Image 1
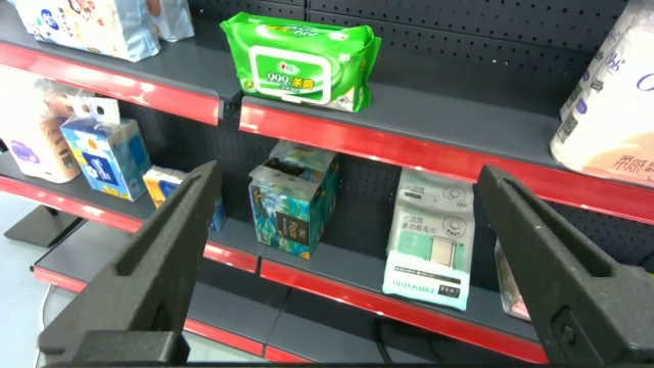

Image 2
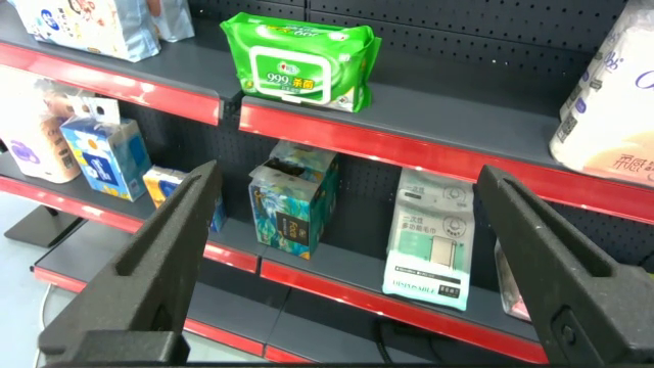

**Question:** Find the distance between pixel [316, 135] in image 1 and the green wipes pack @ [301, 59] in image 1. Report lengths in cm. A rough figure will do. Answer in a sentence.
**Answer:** In the real scene, pixel [316, 135] in image 1 and the green wipes pack @ [301, 59] in image 1 are separated by 10 cm, point to point.

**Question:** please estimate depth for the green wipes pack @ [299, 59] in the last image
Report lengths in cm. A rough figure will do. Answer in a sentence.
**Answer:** From the lens, the green wipes pack @ [299, 59] in the last image is about 42 cm away.

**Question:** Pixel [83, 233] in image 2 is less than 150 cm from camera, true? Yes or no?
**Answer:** Yes

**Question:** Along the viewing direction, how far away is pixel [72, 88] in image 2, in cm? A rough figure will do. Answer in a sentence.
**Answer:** The image puts pixel [72, 88] in image 2 at a depth of 74 cm.

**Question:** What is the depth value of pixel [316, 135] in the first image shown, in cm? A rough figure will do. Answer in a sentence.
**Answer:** The distance between the camera and pixel [316, 135] in the first image shown comes out to 46 cm.

